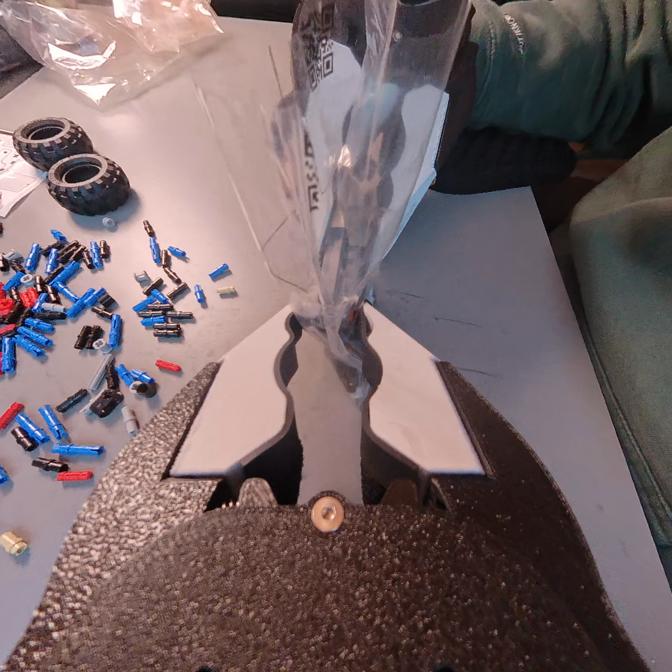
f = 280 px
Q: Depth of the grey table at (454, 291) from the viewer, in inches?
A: 8.6 inches
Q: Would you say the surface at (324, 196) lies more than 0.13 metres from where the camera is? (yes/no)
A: No
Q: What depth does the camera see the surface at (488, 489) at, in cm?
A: 6.0 centimetres
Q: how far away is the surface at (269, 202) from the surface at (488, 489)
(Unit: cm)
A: 26.2 centimetres
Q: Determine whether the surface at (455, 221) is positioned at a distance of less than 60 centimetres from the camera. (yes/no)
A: Yes
